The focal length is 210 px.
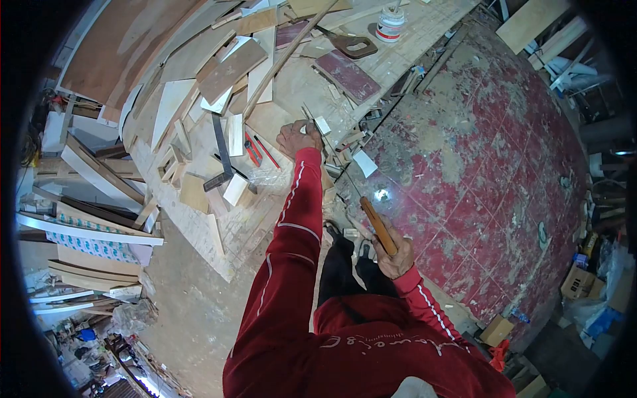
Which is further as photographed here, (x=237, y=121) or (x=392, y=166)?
(x=392, y=166)

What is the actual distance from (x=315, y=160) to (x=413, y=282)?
338 millimetres

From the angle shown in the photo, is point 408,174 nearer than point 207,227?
No

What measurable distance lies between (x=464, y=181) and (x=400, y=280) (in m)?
1.057

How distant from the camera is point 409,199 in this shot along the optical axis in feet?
3.733

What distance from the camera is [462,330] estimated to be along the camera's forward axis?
1.239m

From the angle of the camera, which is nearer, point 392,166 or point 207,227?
point 207,227

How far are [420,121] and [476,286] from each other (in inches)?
48.89

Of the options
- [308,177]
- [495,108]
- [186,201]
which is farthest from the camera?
[495,108]

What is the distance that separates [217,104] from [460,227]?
1.398 meters

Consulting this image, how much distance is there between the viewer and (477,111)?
1.029m

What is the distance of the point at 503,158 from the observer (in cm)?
105.6

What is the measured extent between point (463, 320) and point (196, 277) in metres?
2.311

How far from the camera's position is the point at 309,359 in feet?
0.614

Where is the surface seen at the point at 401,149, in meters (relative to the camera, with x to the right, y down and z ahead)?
(0.419, -0.327, 1.107)

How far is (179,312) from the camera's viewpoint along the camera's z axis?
146.7cm

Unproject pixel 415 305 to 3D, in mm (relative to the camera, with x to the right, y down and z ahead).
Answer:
(175, 202, 355)

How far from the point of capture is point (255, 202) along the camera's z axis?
57.5 centimetres

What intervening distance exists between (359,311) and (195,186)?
634mm

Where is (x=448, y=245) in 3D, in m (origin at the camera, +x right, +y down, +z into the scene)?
(0.751, 0.250, 1.125)

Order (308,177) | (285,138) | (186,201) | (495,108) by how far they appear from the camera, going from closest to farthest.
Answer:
(308,177) → (285,138) → (186,201) → (495,108)

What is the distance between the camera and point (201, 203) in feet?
1.921

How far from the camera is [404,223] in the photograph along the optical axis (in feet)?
3.769
